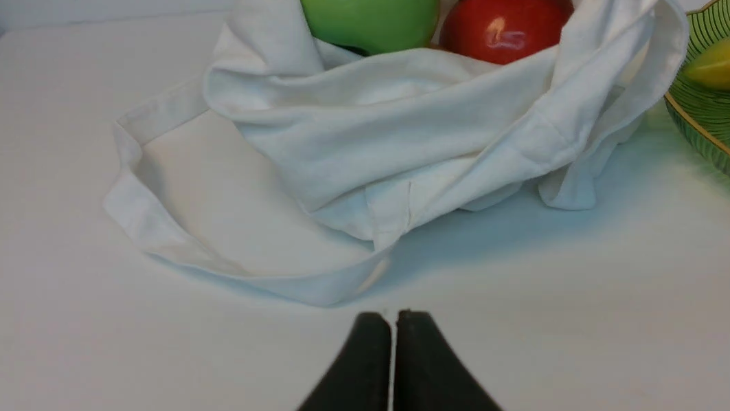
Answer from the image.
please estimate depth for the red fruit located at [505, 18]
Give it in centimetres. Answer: 28.2 centimetres
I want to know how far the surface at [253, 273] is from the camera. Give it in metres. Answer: 0.317 metres
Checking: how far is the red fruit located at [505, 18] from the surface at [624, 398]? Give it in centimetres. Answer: 17.1 centimetres
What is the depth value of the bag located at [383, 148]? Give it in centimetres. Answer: 27.7 centimetres
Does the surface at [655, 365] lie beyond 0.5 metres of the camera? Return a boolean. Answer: false
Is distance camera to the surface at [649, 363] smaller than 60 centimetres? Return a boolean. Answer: true
